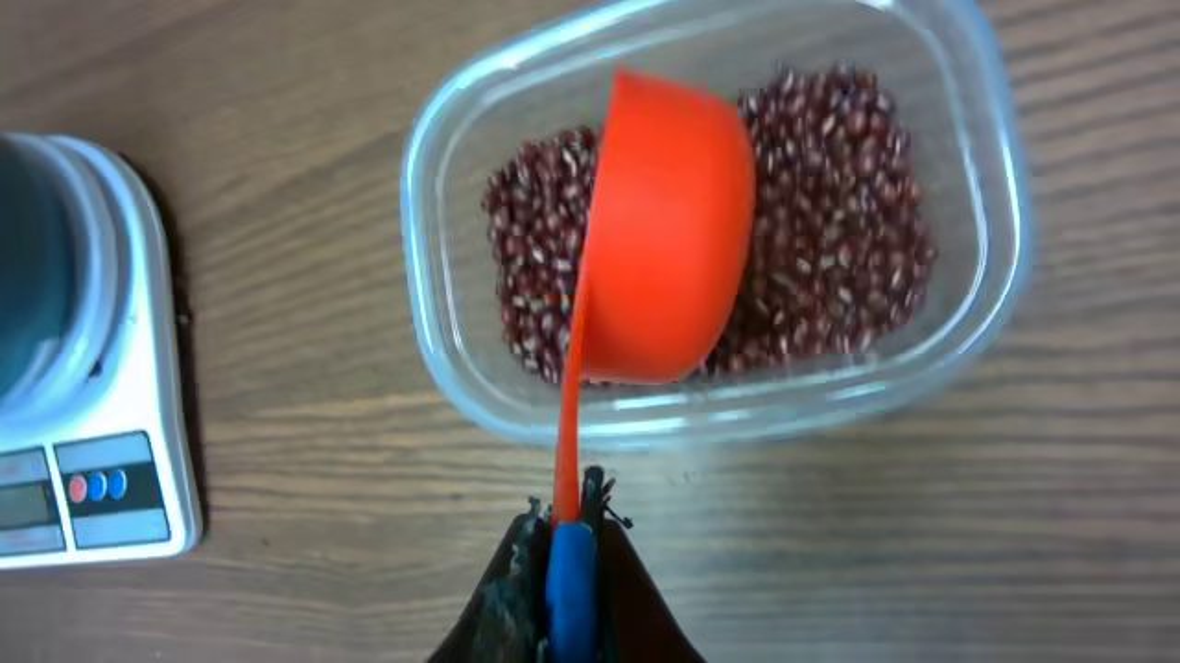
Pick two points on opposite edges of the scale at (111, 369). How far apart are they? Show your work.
Physical span ≈ 20.9 cm
Opposite edges: (101, 148), (101, 560)
Span in the image = 560 - 148 = 412 px
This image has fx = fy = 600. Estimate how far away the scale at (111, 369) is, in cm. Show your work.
Distance from the camera = focal length × physical span / span in the image = 600 × 20.9 / 412 = 30.4 cm
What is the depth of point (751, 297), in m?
0.19
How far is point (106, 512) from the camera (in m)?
0.30
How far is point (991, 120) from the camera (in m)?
0.13
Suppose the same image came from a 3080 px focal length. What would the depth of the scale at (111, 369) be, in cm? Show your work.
Distance from the camera = focal length × physical span / span in the image = 3080 × 20.9 / 412 = 156.2 cm
